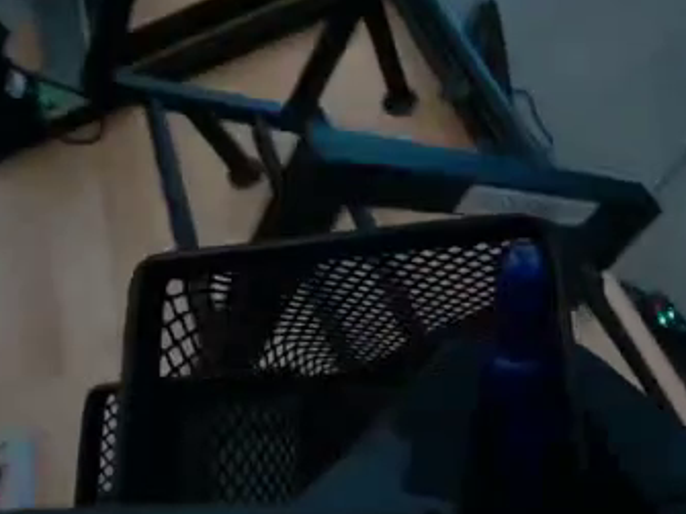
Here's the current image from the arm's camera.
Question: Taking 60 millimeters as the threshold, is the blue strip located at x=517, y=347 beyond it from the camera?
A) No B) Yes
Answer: B) Yes

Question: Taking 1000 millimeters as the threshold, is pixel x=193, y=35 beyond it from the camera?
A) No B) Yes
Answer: A) No

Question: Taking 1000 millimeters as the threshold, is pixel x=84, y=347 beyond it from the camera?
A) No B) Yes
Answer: A) No

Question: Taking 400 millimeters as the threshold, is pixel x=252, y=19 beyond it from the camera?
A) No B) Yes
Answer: B) Yes

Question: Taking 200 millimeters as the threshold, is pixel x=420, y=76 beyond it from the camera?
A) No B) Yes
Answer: B) Yes

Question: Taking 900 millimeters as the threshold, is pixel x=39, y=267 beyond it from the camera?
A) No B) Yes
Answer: A) No

